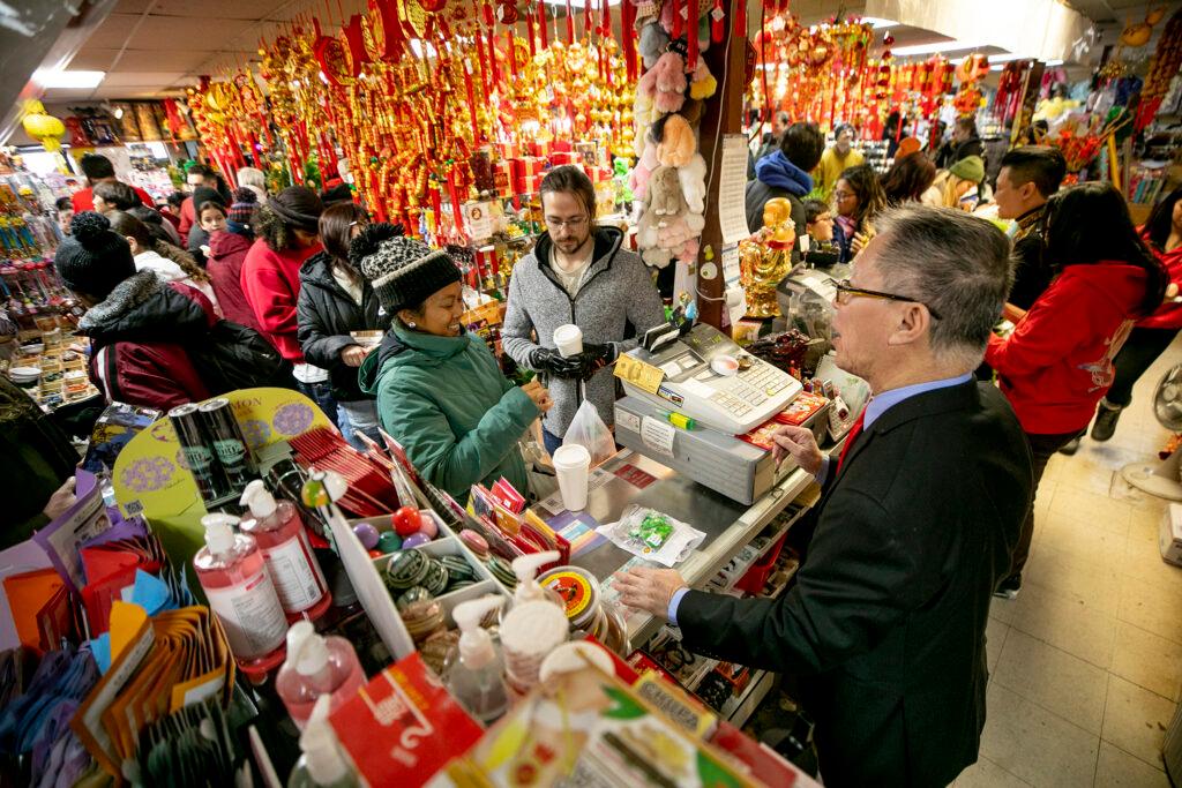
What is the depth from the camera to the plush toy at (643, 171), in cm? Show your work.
Opposite edges: (655, 145), (633, 196)
True size across the view ~ 25.0 cm
Apparent size = sqrt((655 - 633)**2 + (196 - 145)**2) = 56 px
Focal length ~ 510 px
Depth = focal length * true size / apparent size = 510 * 25.0 / 56 = 227.7 cm
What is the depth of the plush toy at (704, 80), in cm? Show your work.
Opposite edges: (702, 58), (695, 100)
True size across the view ~ 17.0 cm
Apparent size = sqrt((702 - 695)**2 + (100 - 58)**2) = 43 px
Depth = focal length * true size / apparent size = 510 * 17.0 / 43 = 201.6 cm
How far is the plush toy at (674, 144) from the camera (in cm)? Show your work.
Opposite edges: (674, 113), (674, 168)
True size across the view ~ 22.7 cm
Apparent size = 168 - 113 = 55 px
Depth = focal length * true size / apparent size = 510 * 22.7 / 55 = 210.5 cm
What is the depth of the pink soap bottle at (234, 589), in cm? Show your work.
Opposite edges: (209, 514), (269, 656)
True size across the view ~ 23.6 cm
Apparent size = sqrt((269 - 209)**2 + (656 - 514)**2) = 154 px
Depth = focal length * true size / apparent size = 510 * 23.6 / 154 = 78.2 cm
